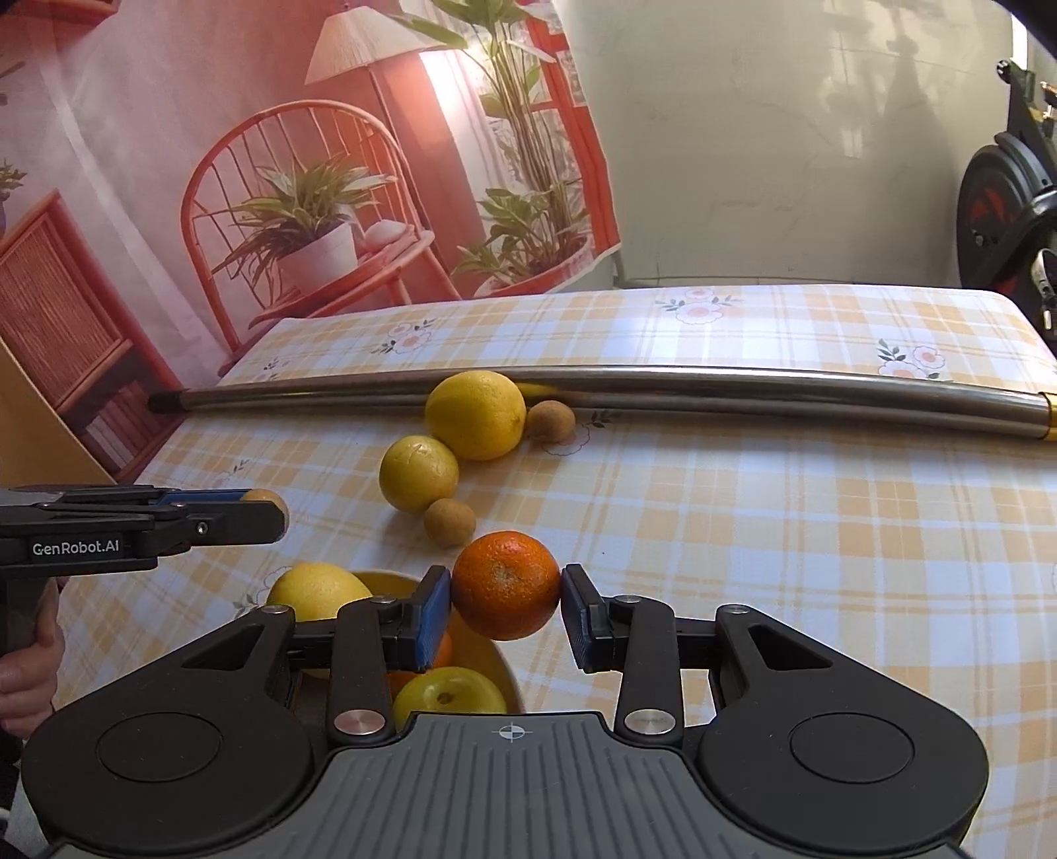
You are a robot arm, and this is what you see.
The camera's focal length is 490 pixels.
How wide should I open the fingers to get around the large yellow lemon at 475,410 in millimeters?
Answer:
Roughly 61 mm.
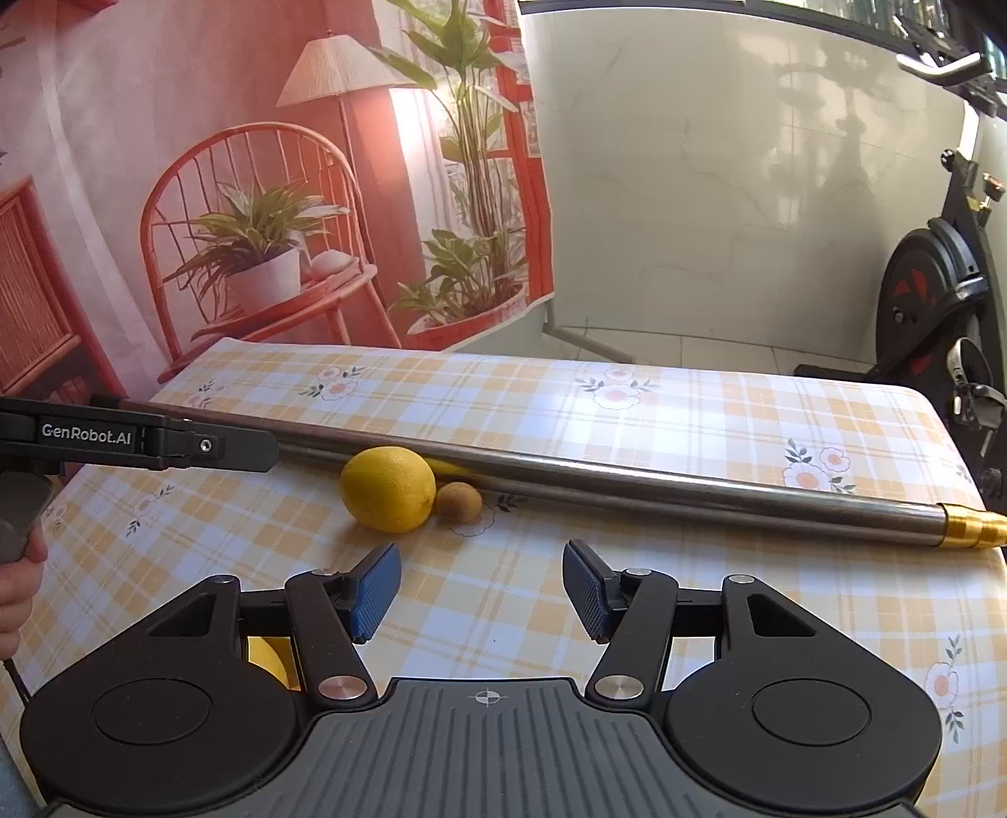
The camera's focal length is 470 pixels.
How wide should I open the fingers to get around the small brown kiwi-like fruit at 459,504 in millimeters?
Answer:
Roughly 29 mm.
